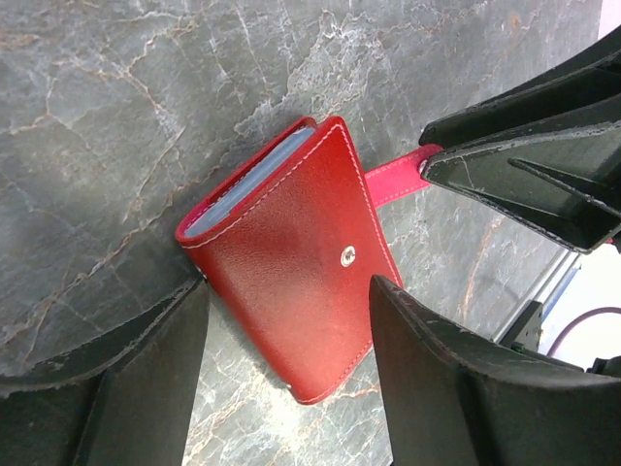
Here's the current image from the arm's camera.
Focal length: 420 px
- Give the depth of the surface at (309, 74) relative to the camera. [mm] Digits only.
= 172
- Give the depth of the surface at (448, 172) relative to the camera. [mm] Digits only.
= 186
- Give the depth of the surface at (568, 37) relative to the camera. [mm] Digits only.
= 407
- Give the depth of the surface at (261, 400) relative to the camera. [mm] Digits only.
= 185
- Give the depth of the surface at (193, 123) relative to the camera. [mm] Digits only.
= 138
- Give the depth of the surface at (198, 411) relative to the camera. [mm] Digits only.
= 160
